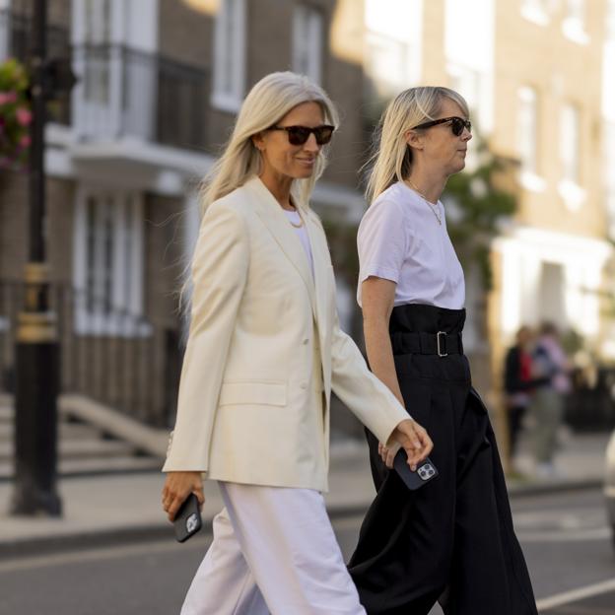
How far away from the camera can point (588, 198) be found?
32.4 meters

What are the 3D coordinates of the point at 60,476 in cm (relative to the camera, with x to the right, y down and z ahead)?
(-232, 159, 1500)

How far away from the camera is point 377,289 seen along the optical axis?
4762mm

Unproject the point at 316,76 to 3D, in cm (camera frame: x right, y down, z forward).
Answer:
(14, -341, 2358)

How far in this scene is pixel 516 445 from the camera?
18234 millimetres

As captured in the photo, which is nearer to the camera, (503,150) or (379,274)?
(379,274)

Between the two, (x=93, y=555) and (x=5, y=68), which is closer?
(x=93, y=555)

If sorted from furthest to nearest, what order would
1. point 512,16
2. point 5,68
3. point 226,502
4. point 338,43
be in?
point 512,16 → point 338,43 → point 5,68 → point 226,502

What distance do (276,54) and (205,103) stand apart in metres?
2.26

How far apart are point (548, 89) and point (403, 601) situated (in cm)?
2646

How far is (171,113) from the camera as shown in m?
19.8

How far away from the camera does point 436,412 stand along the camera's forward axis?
15.8 ft

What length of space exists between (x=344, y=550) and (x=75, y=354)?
8122 mm

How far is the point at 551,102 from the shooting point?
30.5 metres

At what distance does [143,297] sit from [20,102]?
6.91 metres

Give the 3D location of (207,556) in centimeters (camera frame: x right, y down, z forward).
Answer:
(-29, 72, 461)

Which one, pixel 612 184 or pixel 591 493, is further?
pixel 612 184

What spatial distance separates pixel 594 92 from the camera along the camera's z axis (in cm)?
3231

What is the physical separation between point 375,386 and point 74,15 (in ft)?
49.2

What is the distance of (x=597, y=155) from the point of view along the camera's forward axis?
3250 centimetres

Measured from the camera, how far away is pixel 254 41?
71.6 ft

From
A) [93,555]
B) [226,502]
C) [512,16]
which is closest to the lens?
[226,502]

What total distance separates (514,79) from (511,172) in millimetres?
8511
